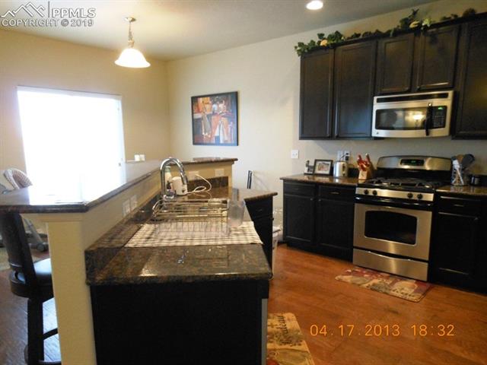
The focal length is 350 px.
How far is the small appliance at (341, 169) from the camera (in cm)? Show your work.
Opposite edges: (340, 160), (340, 177)
Real size ~ 20.8 cm
Size in pixels = 177 - 160 = 17 px
Depth = focal length * real size / size in pixels = 350 * 20.8 / 17 = 428.2 cm
